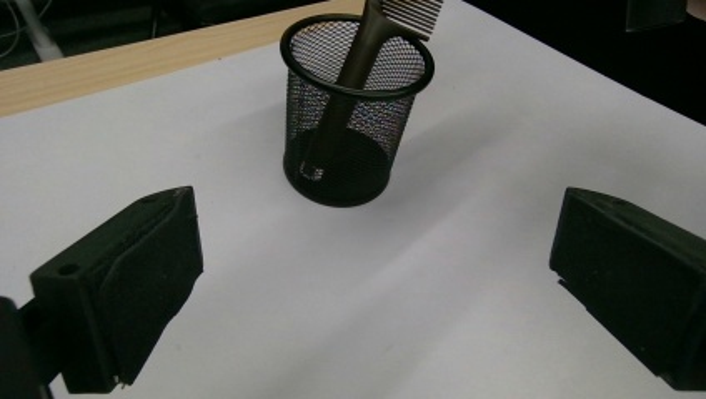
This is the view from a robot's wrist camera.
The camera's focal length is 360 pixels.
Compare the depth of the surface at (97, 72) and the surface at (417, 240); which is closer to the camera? The surface at (417, 240).
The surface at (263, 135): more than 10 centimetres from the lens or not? Yes.
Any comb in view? Yes.
